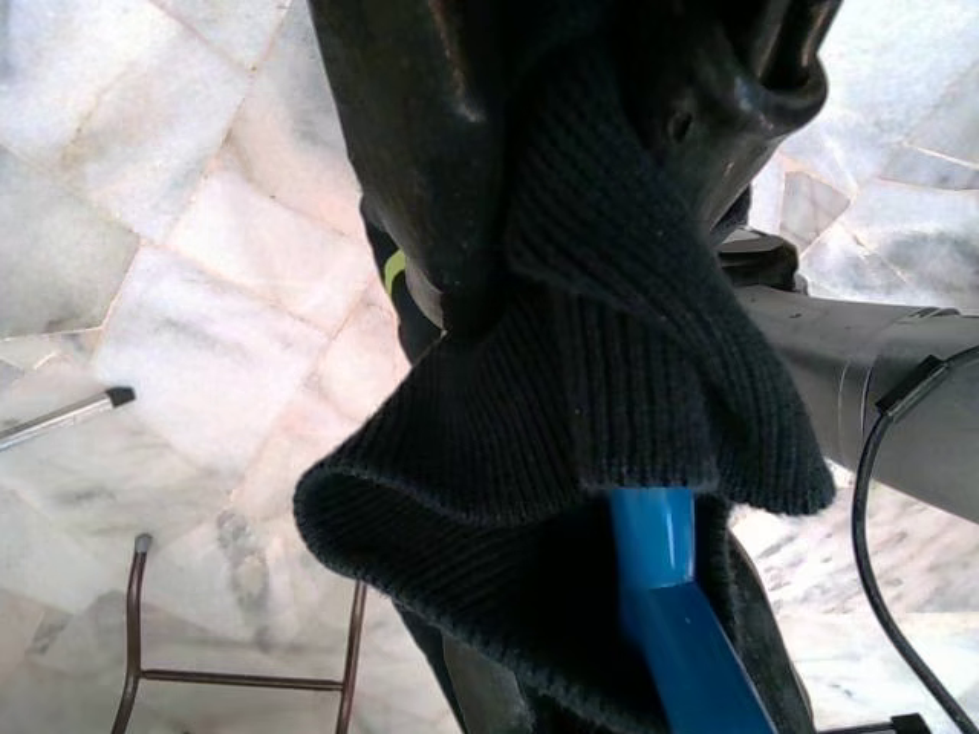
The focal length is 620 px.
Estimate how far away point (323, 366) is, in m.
0.92
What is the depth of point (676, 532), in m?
0.07
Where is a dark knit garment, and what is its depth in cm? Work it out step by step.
Location: (444, 534)
Edge pixels: (314, 552), (758, 331)
Apparent size = sqrt((758 - 314)^2 + (552 - 331)^2) = 496 px
Physical size ≈ 6.0 cm
Distance = focal length * physical size / apparent size = 620 * 6.0 / 496 = 7.5 cm
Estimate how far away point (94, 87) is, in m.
0.74
